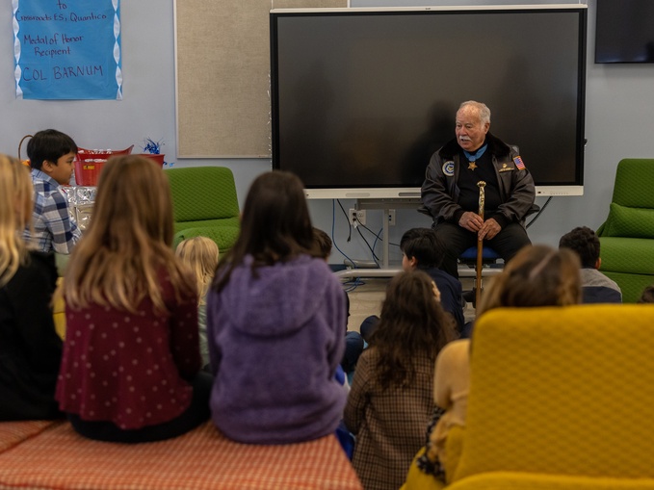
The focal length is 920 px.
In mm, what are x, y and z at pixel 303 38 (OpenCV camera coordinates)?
(-133, -1179, 5257)

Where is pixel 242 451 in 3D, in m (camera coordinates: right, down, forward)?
(-0.19, 0.46, 2.06)

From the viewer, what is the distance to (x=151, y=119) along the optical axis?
578 centimetres

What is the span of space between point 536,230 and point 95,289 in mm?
4293

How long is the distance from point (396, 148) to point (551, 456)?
3749 mm

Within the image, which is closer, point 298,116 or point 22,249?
point 22,249

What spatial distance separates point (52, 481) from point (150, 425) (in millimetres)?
256

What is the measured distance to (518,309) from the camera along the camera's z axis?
1.69 metres

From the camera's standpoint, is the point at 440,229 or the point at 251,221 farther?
the point at 440,229

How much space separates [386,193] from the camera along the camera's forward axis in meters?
5.39

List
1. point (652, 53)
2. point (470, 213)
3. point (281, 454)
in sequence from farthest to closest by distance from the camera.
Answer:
point (652, 53)
point (470, 213)
point (281, 454)

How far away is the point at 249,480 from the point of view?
1909 millimetres

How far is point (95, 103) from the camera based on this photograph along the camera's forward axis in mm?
5765

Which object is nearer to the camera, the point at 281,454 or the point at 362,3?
the point at 281,454

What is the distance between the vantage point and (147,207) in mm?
2063

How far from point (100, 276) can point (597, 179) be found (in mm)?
4393

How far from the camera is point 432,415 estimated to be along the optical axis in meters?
2.22

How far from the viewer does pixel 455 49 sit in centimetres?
529

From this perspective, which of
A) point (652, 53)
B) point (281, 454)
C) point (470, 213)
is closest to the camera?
point (281, 454)

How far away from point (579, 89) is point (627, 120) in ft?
1.97

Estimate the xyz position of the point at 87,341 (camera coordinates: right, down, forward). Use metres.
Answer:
(-0.53, 0.21, 2.01)

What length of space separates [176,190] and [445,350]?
10.6ft

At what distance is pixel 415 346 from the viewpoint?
247cm
